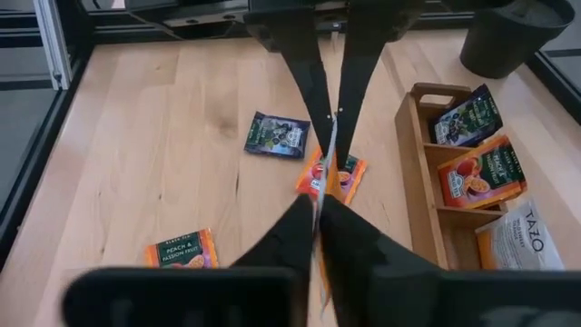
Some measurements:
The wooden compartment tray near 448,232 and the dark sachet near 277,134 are 22.6 cm apart.
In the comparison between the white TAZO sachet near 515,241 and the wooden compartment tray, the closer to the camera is the white TAZO sachet.
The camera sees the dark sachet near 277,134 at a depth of 38.3 cm.
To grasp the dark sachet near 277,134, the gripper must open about 7.4 cm.
